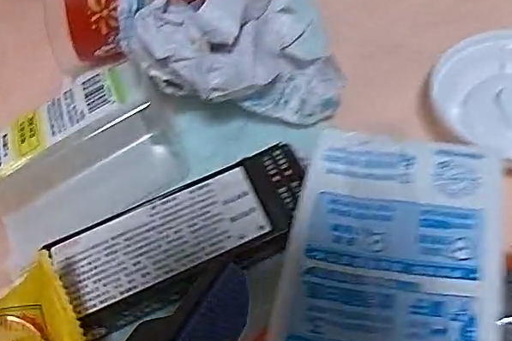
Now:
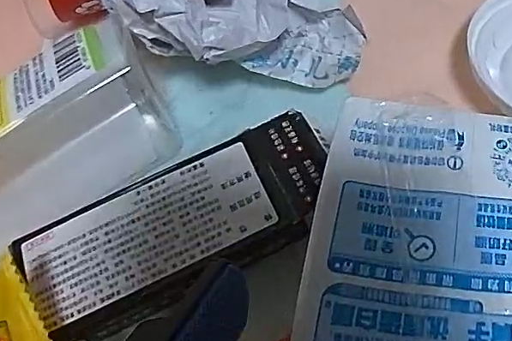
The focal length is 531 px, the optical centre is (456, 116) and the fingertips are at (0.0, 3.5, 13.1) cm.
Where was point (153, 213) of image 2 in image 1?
[166, 224]
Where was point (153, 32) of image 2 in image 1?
[166, 74]
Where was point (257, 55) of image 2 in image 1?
[254, 95]
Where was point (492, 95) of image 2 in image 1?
[453, 129]
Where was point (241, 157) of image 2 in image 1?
[240, 179]
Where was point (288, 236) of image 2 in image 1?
[279, 243]
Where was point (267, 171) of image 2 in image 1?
[261, 191]
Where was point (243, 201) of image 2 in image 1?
[242, 215]
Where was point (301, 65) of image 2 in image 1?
[291, 105]
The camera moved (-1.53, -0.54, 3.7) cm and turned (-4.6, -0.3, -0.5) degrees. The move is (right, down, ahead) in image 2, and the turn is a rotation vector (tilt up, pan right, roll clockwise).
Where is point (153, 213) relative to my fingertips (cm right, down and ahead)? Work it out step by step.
In image 1: (166, 224)
Lens distortion: noticeable, but triangulation still works here
With the camera's turn undone = (166, 224) rotated by (4.6, 0.3, 0.5) degrees = (173, 178)
Parallax in y = 178 − 213 = -35 px
Pixels from centre = 178 − 116 = 62 px
Depth = (focal length × move down − pixels from centre × move ahead) / parallax = (531 × (-0.54) − 62 × 3.7) / (-35) = (-286.74 − 229.4) / (-35) = -516.14 / (-35) = 14.7 cm
Right of the camera ≈ -9.6 cm
Down from the camera ≈ 3.1 cm
From the fingertips = (right, down, depth) − fingertips = (-9.6, 3.1, 14.7) − (0.0, 3.5, 13.1) = (-9.6, -0.4, 1.6) cm
Between the fingers? no
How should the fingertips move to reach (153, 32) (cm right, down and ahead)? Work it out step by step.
In image 1: (166, 74)
Lens distortion: too large to triangulate
Estimated depth ≈ 16.9 cm
Right of the camera ≈ -11.1 cm
Down from the camera ≈ -3.1 cm
From the fingertips = (right, down, depth) − fingertips = (-11.1, -3.1, 16.9) − (0.0, 3.5, 13.1) = (-11.1, -6.6, 3.8) cm
Between the fingers? no
